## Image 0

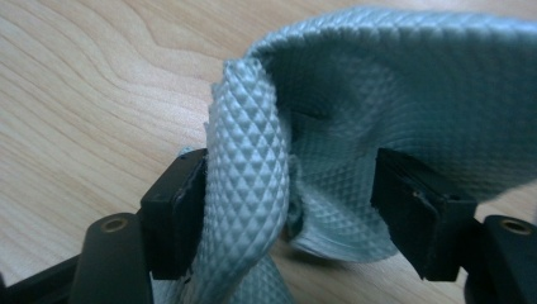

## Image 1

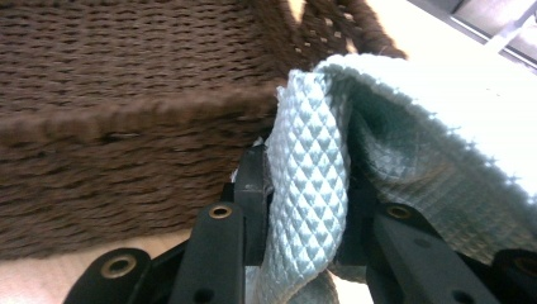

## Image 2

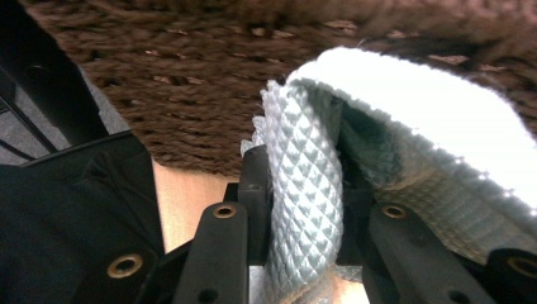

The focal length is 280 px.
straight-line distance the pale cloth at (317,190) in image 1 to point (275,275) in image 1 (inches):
1.0
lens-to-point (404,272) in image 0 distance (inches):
4.4
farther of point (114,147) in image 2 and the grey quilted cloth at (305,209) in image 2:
point (114,147) in image 2
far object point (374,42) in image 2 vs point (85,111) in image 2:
point (85,111) in image 2
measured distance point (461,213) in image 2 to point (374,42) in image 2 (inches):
2.1
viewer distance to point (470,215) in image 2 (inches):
2.9
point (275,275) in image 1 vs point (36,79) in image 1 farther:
point (36,79) in image 1
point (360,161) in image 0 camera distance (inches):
3.7
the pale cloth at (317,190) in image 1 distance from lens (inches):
2.7
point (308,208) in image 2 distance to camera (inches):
2.7
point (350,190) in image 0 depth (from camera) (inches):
3.7
